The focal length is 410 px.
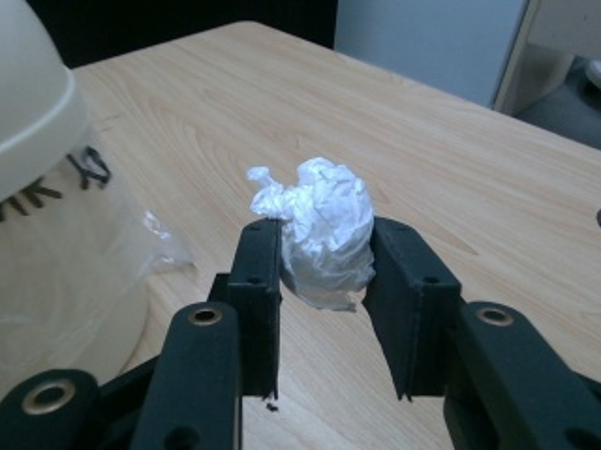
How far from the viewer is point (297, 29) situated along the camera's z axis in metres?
1.477

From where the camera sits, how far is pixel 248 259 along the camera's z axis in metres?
0.080

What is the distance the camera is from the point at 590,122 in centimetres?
151.1

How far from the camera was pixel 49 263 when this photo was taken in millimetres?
139

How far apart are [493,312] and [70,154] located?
5.45 inches

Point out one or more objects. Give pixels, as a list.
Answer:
- crumpled white paper ball (320, 233)

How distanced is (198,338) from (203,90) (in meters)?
0.423

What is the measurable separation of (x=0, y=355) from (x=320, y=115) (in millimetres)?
329

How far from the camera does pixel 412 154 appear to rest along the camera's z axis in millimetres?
351

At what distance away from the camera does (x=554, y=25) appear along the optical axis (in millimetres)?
1181

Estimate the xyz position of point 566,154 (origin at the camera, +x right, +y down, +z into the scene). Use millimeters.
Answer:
(226, -60, 351)

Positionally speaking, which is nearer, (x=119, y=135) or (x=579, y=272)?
(x=579, y=272)

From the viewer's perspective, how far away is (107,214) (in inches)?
6.38

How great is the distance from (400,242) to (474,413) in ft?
0.115

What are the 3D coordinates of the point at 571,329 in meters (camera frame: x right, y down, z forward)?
(0.149, 0.057, 0.227)

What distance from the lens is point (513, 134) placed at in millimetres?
374

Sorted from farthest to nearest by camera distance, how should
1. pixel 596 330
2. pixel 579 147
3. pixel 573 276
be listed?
1. pixel 579 147
2. pixel 573 276
3. pixel 596 330

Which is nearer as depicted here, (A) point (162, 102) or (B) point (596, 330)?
(B) point (596, 330)
